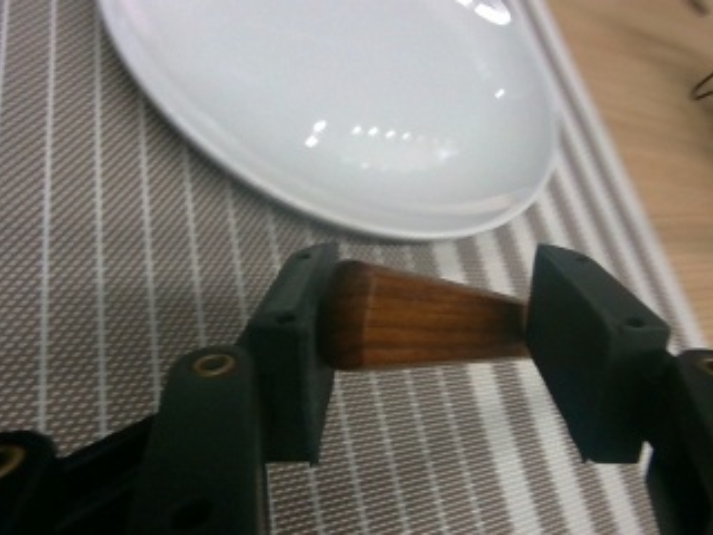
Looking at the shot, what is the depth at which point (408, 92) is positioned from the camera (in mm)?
224

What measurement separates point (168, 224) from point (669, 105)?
355 mm

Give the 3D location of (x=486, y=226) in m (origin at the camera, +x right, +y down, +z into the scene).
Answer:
(0.050, -0.016, 0.181)

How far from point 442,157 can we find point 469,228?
50 millimetres

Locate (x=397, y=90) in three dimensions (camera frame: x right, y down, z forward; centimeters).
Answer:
(1.9, -8.2, 22.1)

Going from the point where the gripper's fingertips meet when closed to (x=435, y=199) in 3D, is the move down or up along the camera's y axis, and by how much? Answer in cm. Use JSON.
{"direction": "up", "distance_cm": 3.4}

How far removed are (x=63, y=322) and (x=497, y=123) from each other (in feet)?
0.651

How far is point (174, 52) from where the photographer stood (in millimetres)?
178

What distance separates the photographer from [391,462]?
0.487ft

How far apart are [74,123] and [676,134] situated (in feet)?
1.163

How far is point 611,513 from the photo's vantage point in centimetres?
17.0

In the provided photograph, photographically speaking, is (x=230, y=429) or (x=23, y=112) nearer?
(x=230, y=429)

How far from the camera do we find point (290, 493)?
5.30 inches

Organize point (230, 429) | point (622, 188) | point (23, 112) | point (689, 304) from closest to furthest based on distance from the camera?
point (230, 429) → point (23, 112) → point (689, 304) → point (622, 188)

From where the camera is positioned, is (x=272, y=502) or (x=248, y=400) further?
(x=272, y=502)

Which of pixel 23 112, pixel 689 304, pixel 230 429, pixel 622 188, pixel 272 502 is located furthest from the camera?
pixel 622 188

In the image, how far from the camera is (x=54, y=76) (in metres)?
0.162

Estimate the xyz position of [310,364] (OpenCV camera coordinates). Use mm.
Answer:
(-7, 15, 77)

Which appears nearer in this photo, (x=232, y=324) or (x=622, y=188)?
(x=232, y=324)

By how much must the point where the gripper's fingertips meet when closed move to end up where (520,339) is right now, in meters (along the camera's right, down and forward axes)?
(0.021, 0.011, 0.002)

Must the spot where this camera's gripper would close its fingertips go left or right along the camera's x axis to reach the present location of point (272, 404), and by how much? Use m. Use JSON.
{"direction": "left", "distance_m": 0.032}

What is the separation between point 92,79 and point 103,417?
11.2 cm

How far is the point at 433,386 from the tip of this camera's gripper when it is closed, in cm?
6.4

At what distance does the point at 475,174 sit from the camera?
0.692 ft

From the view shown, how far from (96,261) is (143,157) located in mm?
40

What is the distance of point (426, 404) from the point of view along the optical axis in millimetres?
161

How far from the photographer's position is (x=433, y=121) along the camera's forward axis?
0.726ft
